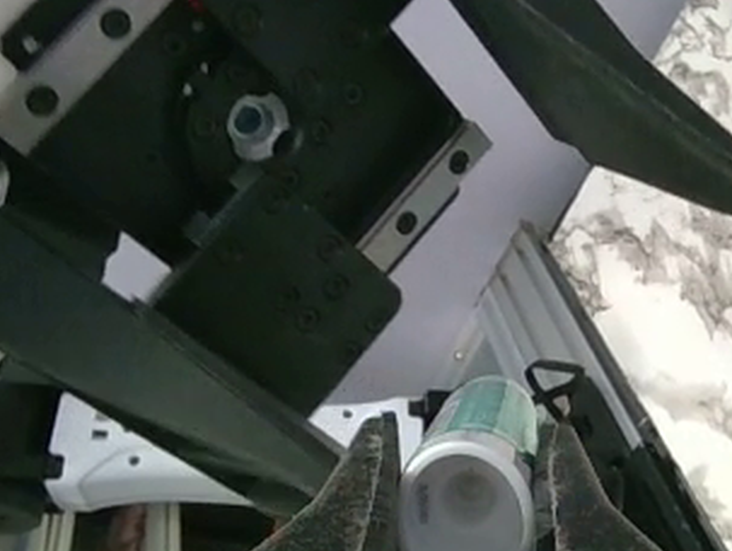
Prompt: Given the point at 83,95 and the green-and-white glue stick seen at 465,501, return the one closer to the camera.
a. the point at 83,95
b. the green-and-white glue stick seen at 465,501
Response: b

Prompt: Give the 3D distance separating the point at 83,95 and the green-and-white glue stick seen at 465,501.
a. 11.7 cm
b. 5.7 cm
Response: a

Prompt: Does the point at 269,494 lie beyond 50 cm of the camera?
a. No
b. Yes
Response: a

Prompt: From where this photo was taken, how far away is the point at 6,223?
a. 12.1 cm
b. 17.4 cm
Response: b

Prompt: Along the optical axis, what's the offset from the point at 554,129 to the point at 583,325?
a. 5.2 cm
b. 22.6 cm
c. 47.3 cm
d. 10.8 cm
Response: c

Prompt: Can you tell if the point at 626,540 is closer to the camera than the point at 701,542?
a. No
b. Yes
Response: b

